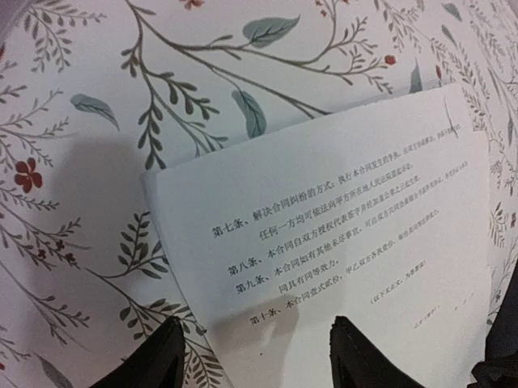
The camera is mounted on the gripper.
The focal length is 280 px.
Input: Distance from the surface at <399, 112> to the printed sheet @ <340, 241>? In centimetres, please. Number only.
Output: 8.0
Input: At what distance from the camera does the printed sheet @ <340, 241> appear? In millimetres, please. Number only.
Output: 123
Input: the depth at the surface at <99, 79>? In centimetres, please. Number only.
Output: 9.2
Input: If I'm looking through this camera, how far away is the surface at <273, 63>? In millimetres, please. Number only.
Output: 114
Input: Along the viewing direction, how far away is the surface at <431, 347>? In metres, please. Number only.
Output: 0.154
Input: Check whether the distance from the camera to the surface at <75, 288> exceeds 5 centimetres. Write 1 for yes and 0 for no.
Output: 1
